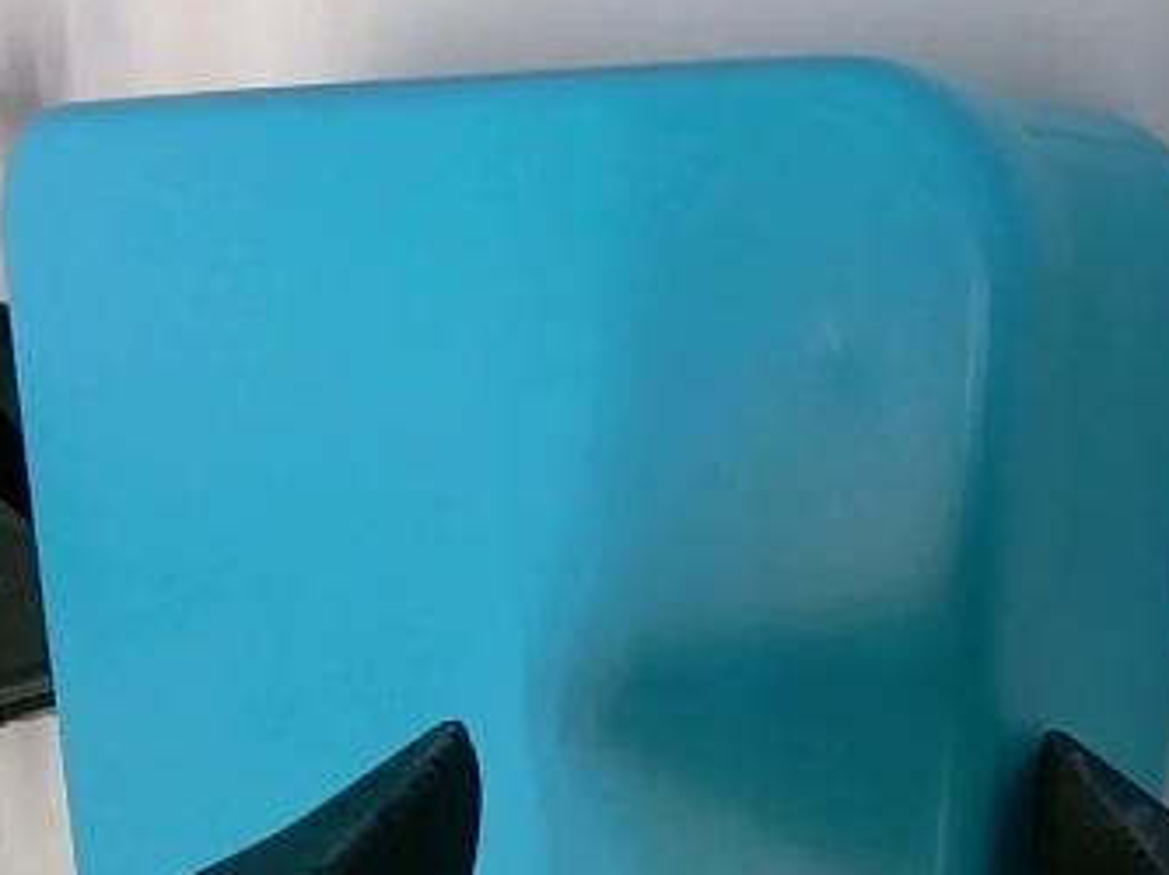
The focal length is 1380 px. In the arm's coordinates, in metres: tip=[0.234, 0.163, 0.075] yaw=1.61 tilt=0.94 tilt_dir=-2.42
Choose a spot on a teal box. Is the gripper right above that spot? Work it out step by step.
Teal box: pixel (694, 428)
Spot straight below the gripper: (749, 765)
Error right in the image: about -0.003 m
Error up in the image: about 0.036 m
Image right, in the arm's axes = (cos(yaw), sin(yaw)) = (cos(1.61), sin(1.61)) = (-0.039, 0.999)
Image up, in the arm's axes = (-sin(yaw), cos(yaw)) = (-0.999, -0.039)
Move = error right * image right + error up * image up = -0.003 * (-0.039, 0.999) + 0.036 * (-0.999, -0.039) = (-0.036, -0.004) m
New position = tip + move = (0.234, 0.163) + (-0.036, -0.004) = (0.198, 0.159) m
Distance to move = sqrt((-0.036)^2 + (-0.004)^2) = 0.036 m
Lined up (within 0.02 m)? 0.036 >= 0.02, so no
